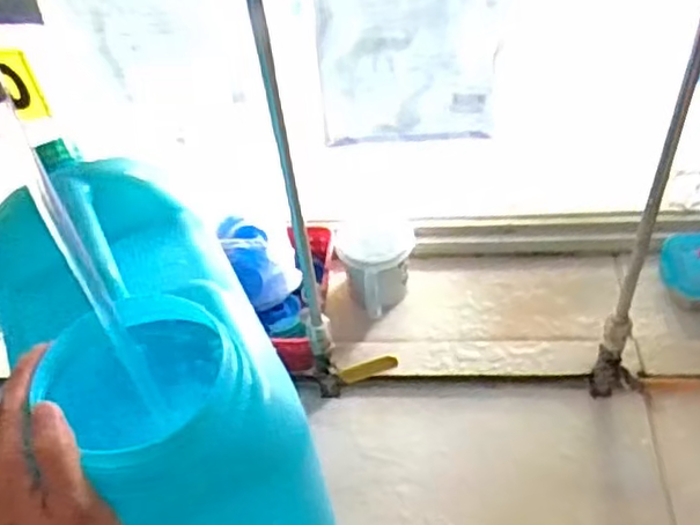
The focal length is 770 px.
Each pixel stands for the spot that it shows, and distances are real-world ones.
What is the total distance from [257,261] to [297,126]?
167 mm

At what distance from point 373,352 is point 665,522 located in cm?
36.8

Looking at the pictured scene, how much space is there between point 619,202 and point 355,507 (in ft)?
1.535

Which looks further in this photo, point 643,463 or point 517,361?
point 517,361

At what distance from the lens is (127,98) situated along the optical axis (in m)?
0.901

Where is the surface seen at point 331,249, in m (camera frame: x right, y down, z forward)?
(-0.023, -0.017, 0.985)

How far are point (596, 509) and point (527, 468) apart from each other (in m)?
0.081

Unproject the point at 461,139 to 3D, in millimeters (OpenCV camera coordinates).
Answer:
(131, -146, 911)

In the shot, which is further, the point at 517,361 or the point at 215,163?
the point at 215,163

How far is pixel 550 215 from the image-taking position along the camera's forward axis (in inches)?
37.76

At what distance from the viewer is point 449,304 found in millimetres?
985

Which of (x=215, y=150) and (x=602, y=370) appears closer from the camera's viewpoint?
(x=602, y=370)

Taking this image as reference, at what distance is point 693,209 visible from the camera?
3.210ft

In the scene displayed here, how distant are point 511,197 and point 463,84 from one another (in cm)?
16.7

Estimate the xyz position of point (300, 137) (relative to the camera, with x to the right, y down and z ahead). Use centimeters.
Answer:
(-5.9, -14.9, 92.0)

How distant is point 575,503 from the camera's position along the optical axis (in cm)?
79.8

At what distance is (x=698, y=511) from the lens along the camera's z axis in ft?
2.534

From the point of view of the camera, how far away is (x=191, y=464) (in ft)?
1.499

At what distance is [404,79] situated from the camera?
0.852m

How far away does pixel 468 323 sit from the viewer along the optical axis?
3.201 ft

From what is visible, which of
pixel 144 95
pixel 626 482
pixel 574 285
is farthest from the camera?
pixel 574 285

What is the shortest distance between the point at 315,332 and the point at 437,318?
8.02 inches

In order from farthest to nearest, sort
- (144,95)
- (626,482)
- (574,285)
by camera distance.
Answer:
(574,285) > (144,95) > (626,482)
